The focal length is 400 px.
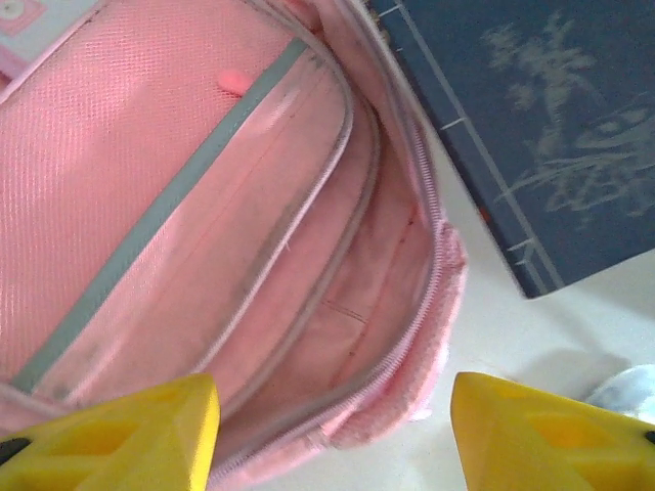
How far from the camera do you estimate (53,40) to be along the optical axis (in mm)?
206

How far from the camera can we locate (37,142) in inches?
7.47

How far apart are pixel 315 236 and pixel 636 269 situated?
27.6 centimetres

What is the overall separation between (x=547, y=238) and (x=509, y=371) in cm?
16.8

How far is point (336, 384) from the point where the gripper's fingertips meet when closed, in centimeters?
10.7

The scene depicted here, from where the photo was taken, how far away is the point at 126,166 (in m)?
0.193

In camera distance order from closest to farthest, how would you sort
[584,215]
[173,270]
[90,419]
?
[90,419]
[584,215]
[173,270]

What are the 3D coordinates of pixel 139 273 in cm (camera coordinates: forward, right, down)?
(17.7, -8.3, 1.3)

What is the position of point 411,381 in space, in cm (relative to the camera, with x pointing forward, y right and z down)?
(19.8, 4.1, 6.7)

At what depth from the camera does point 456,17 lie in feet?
0.481

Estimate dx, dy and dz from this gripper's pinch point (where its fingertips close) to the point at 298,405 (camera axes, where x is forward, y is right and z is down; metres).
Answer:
(0.089, -0.015, 0.038)

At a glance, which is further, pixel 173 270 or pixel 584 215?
pixel 173 270

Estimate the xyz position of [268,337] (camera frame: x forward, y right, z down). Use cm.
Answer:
(19.2, -2.8, 4.4)

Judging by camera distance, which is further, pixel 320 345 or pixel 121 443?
pixel 320 345

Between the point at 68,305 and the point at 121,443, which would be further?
the point at 68,305

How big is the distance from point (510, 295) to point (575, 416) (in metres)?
0.237

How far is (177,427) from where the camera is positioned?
0.072 metres

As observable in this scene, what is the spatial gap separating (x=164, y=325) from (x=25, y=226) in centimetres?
7.8

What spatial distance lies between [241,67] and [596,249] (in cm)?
18.9

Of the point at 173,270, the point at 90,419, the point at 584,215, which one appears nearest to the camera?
the point at 90,419

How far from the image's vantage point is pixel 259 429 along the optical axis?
0.605 feet

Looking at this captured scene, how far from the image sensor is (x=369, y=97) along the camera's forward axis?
9.04 inches

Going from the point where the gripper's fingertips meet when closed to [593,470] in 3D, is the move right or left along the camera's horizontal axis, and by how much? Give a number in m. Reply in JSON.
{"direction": "right", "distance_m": 0.037}

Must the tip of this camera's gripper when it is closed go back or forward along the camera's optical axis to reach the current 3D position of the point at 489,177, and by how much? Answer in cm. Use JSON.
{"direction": "forward", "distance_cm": 5.1}

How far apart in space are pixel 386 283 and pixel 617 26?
13.8 cm

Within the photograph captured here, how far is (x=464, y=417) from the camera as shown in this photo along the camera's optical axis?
8.6 cm

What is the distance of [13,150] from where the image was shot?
187 mm
